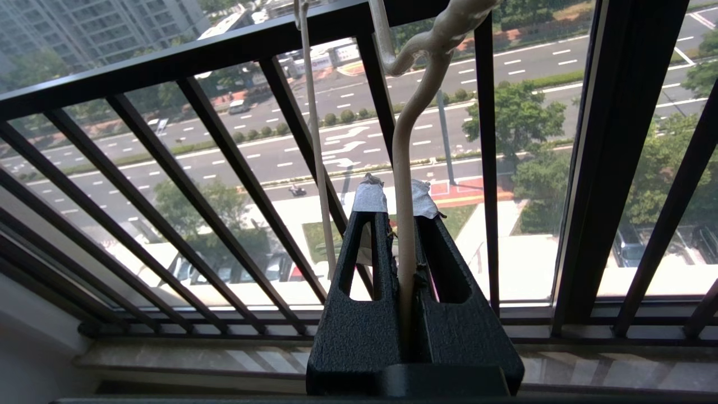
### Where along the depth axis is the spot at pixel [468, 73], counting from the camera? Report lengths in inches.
about 19.2 inches

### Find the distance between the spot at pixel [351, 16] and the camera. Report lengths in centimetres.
about 41.8 centimetres

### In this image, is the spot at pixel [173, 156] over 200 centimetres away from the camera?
no

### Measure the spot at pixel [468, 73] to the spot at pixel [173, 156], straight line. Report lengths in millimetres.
about 541 millimetres

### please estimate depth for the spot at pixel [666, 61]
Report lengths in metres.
about 0.431 metres

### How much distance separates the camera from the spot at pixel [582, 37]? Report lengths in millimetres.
about 442 millimetres

